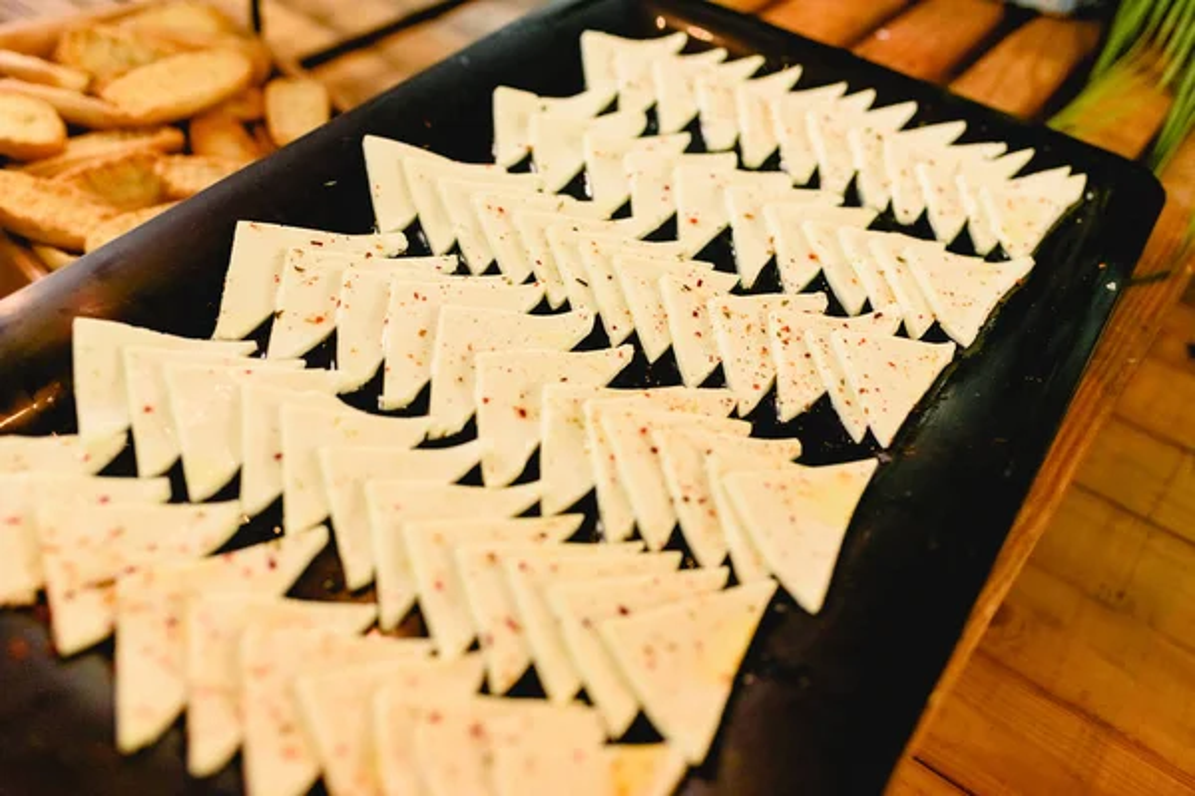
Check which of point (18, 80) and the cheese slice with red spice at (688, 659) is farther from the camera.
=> Point (18, 80).
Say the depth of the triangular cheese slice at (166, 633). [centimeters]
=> 44.2cm.
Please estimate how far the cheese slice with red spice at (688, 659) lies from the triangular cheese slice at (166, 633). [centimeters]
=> 15.4cm.
